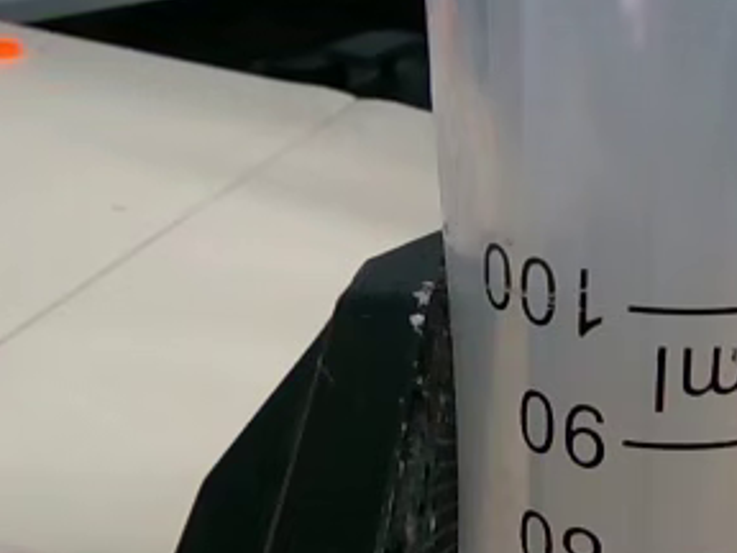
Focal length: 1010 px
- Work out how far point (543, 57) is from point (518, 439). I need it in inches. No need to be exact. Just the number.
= 1
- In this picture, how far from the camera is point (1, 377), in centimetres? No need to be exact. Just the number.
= 38
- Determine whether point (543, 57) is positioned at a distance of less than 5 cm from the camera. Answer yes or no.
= no
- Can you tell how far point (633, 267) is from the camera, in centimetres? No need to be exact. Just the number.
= 7
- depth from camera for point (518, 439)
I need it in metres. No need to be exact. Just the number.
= 0.08
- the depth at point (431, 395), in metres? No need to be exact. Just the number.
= 0.08
